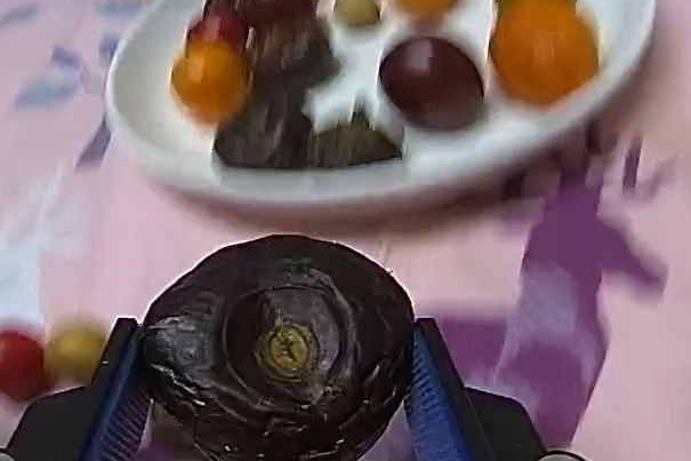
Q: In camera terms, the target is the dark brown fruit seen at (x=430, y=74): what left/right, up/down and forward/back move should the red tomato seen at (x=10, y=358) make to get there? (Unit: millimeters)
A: 151 mm to the right, 102 mm up, 18 mm forward
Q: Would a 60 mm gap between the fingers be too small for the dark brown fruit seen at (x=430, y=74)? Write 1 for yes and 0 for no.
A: 0
